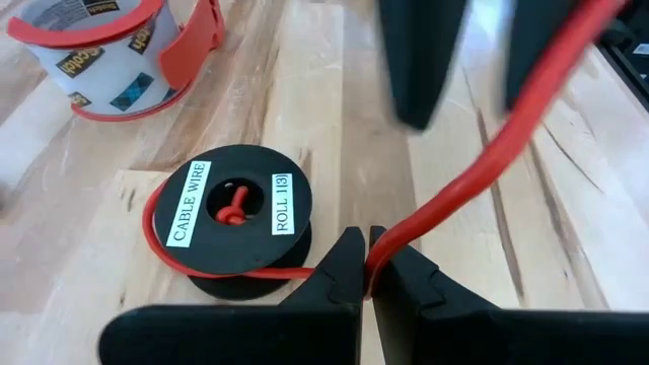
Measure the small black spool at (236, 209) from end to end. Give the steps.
True size ≈ 6.7 cm
Opposite edges: (155, 209), (310, 209)
Apparent size = 310 − 155 = 155 px
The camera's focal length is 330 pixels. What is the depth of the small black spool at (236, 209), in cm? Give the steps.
Distance = focal length × true size / apparent size = 330 × 6.7 / 155 = 14.3 cm
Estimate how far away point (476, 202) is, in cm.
19.0
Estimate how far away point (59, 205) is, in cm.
17.8
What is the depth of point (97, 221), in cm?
17.3
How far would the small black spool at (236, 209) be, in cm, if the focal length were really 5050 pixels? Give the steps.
Distance = focal length × true size / apparent size = 5050 × 6.7 / 155 = 218.3 cm
